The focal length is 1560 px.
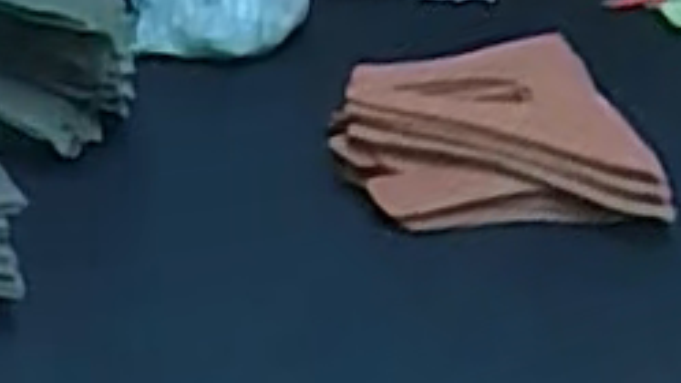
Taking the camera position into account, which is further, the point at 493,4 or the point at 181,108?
the point at 493,4

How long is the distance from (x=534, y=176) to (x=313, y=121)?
0.146 meters

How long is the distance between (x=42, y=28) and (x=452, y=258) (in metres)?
0.293

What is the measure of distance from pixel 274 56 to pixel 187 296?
0.250 m

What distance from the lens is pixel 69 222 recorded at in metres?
0.998

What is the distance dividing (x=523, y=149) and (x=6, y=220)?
12.82 inches

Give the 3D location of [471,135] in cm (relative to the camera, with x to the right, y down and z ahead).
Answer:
(8.1, -3.5, 99.3)

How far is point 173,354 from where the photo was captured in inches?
38.09

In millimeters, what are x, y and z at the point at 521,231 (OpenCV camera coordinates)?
(111, 24, 994)

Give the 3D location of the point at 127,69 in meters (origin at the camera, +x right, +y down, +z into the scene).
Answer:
(-0.141, -0.080, 1.027)

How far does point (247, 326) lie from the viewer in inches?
38.52

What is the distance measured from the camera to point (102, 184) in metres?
1.022

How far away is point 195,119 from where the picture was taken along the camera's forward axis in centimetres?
104.6

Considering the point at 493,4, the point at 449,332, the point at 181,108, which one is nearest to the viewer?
the point at 449,332

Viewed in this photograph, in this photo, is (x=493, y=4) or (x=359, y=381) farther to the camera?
(x=493, y=4)

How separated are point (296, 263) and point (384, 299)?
0.060m

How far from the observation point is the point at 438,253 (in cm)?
99.4

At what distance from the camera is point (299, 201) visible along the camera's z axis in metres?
1.017

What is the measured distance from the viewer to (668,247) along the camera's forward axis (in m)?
0.988

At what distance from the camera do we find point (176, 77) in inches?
43.80

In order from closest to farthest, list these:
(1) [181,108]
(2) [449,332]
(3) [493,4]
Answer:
1. (2) [449,332]
2. (1) [181,108]
3. (3) [493,4]

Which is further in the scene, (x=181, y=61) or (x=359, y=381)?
(x=181, y=61)

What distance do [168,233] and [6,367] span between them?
0.500ft
